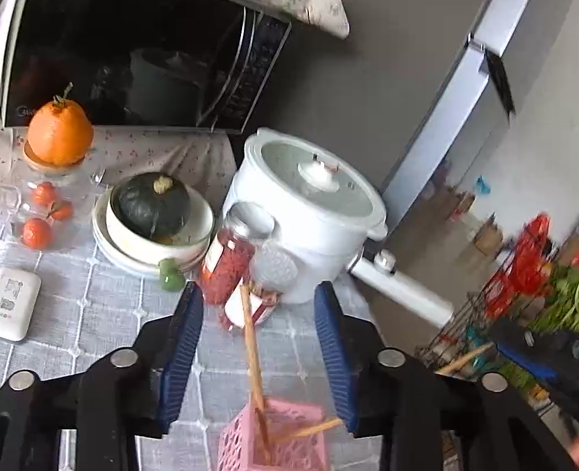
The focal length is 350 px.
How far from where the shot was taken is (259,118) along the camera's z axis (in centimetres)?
86.4

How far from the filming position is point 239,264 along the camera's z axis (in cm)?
42.5

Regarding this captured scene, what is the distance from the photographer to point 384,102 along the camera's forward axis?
65.6 centimetres

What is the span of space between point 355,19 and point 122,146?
55.2 cm

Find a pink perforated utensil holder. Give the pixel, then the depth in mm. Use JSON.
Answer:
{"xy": [278, 451], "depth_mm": 262}

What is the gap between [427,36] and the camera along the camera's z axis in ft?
1.86

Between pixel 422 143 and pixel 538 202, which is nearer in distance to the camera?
pixel 422 143

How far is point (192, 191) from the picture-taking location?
0.52m

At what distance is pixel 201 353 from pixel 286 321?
0.15 m

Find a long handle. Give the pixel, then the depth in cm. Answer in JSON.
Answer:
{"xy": [407, 291], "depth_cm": 54.4}

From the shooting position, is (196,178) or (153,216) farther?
(196,178)

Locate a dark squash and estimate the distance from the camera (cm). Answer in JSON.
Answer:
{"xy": [154, 212], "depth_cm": 42.0}

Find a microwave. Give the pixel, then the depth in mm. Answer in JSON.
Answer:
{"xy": [143, 44], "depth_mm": 407}

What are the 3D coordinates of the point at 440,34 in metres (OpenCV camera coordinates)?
(0.300, -0.375, 0.549)

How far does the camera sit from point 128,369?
0.07 meters

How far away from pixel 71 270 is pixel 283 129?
0.59 meters

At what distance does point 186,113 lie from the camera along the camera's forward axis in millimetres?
555

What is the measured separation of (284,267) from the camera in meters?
0.42

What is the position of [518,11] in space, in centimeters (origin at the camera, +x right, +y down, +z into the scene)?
(43.1, -38.9, 44.0)

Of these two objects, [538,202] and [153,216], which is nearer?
[153,216]

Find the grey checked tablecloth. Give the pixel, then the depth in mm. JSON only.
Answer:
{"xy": [80, 335], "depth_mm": 335}

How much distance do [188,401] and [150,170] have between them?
0.44 meters
